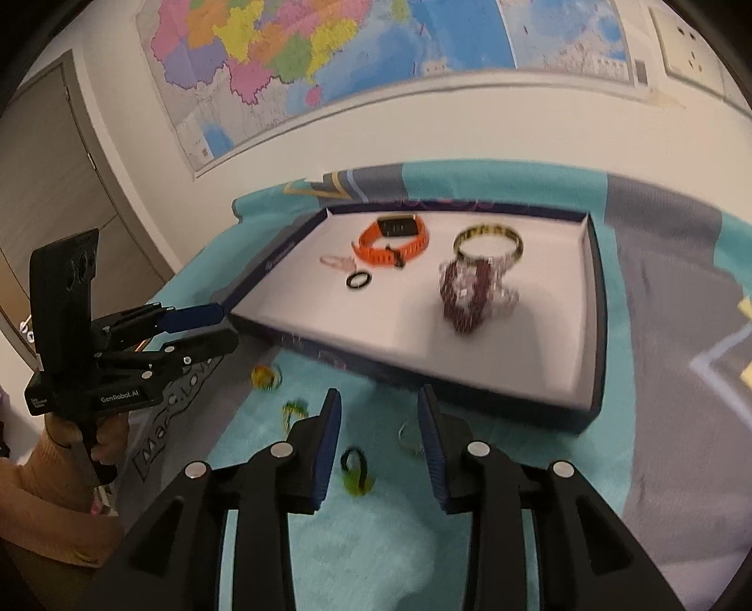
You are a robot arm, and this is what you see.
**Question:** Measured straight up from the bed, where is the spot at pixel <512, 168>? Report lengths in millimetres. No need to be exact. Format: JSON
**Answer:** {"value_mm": 34}

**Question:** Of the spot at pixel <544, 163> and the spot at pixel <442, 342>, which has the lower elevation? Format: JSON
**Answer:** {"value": "spot at pixel <442, 342>"}

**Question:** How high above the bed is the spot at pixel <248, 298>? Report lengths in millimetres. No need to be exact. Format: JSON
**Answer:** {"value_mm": 16}

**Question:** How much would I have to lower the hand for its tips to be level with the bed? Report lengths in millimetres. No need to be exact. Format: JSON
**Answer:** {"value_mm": 33}

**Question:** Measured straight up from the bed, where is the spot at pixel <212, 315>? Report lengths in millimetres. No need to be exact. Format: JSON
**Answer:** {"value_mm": 42}

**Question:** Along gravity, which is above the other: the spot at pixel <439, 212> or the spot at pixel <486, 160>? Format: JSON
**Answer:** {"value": "spot at pixel <486, 160>"}

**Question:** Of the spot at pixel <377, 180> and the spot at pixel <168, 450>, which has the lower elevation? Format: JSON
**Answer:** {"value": "spot at pixel <168, 450>"}

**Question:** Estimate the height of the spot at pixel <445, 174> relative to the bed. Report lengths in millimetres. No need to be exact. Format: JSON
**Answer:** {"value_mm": 27}

